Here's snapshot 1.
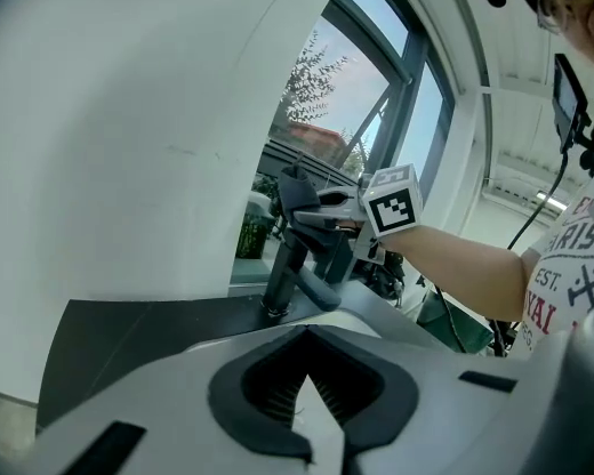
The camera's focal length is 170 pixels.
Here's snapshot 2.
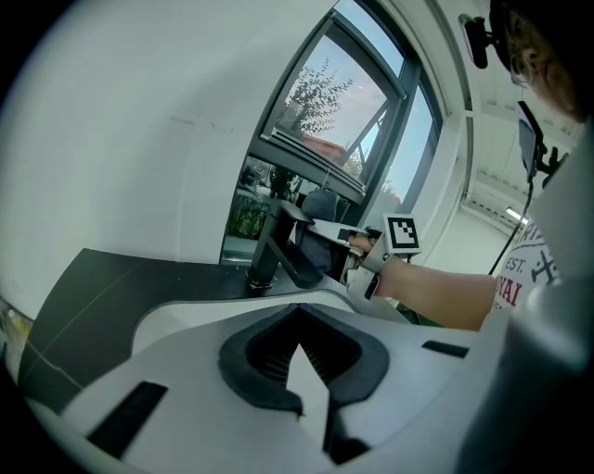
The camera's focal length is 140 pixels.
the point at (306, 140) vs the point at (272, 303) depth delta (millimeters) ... 300
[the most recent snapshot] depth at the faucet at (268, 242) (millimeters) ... 247
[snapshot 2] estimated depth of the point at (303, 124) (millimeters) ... 536
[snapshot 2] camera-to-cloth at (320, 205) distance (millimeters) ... 239
